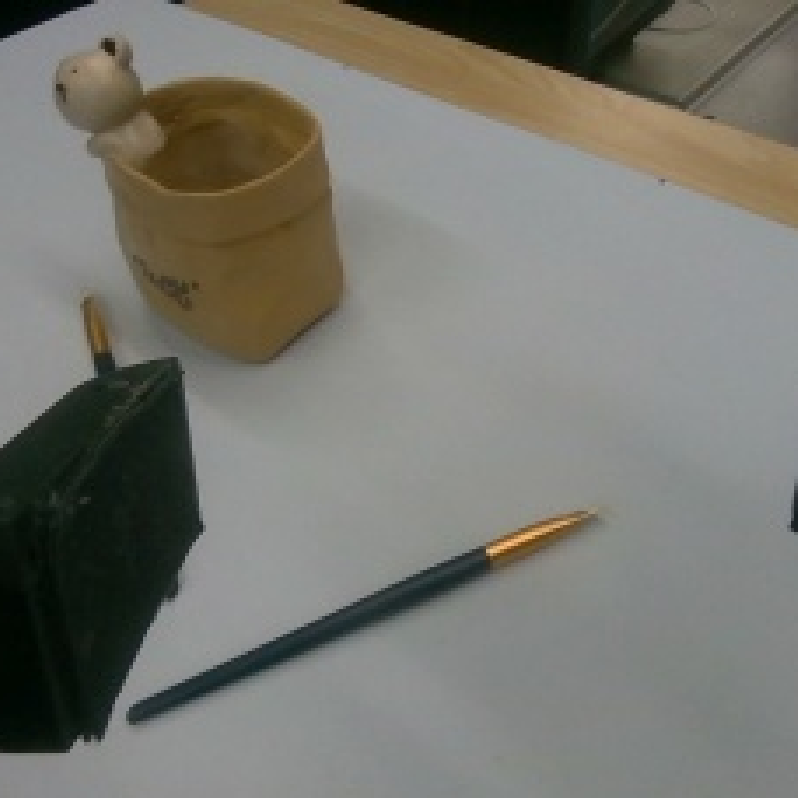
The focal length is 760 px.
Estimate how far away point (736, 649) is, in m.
0.22
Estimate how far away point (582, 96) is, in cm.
45.3
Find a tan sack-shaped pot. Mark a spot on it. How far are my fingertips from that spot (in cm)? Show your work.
Where the fingertips would meet: pixel (504, 464), depth ≈ 11.2 cm
Tan sack-shaped pot: pixel (225, 222), depth ≈ 24.0 cm
Ahead = object depth − fingertip depth = 24.0 − 11.2 = 12.8 cm
Right of the fingertips ≈ -7.8 cm
Down from the fingertips ≈ -6.9 cm
Total distance = √(ahead² + right² + down²) = √(12.8² + (-7.8)² + (-6.9)²) = 16.5 cm
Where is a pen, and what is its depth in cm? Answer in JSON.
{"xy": [523, 540], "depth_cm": 23.5}
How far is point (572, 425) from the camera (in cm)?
27.0
